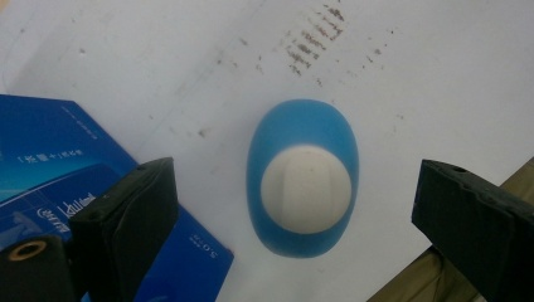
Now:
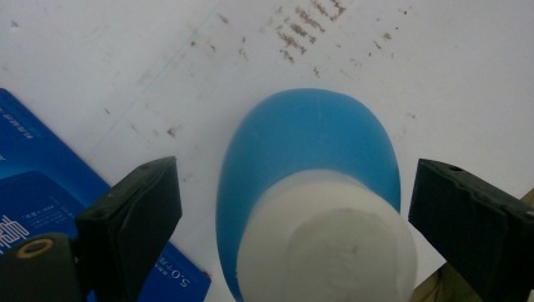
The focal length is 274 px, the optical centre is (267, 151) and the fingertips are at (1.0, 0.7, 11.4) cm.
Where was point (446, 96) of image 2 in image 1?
[429, 99]
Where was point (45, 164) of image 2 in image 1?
[107, 158]
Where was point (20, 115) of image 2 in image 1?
[86, 121]
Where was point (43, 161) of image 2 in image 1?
[105, 156]
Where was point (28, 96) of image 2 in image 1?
[91, 106]
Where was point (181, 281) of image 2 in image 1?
[211, 253]
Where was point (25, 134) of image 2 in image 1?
[92, 135]
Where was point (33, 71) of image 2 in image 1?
[95, 86]
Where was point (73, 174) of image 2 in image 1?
[126, 167]
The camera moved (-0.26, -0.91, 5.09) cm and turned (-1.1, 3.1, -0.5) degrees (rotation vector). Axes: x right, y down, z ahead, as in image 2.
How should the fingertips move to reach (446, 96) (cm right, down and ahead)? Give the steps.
Match in image 1: (429, 99)
Lens distortion: small
Without the rotation = (429, 99) rotated by (1.1, -3.1, 0.5) degrees = (411, 96)
Shift in x = 411 - 446 = -35 px
Pixels from centre = 411 - 267 = 144 px
Depth = (focal length · move right - pixels from centre · move ahead) / shift = (274 · (-0.26) - 144 · 5.09) / (-35) = (-71.24 - 732.96) / (-35) = -804.2 / (-35) = 23.0 cm
Right of the camera ≈ 15.2 cm
Down from the camera ≈ -4.7 cm
Offset = (right, down, depth) - fingertips = (15.2, -4.7, 23.0) - (1.0, 0.7, 11.4) = (14.2, -5.4, 11.6) cm
Is that point where the fingertips would close? no
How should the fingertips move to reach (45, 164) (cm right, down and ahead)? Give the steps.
Match in image 1: (107, 158)
Lens distortion: small
Without the rotation = (107, 158) rotated by (1.1, -3.1, 0.5) degrees = (86, 151)
Shift in x = 86 - 45 = 41 px
Pixels from centre = 86 - 267 = -181 px
Depth = (focal length · move right - pixels from centre · move ahead) / shift = (274 · (-0.26) - (-181) · 5.09) / 41 = (-71.24 - (-921.29)) / 41 = 850.05 / 41 = 20.7 cm
Right of the camera = (x - centre x) · depth / focal length = (45 - 267) · 20.7 / 274 = -16.8 cm
Down from the camera = (y - centre y) · depth / focal length = (164 - 151) · 20.7 / 274 = 1.0 cm
Offset = (right, down, depth) - fingertips = (-16.8, 1.0, 20.7) - (1.0, 0.7, 11.4) = (-17.8, 0.3, 9.3) cm
Is that point where the fingertips would close? no
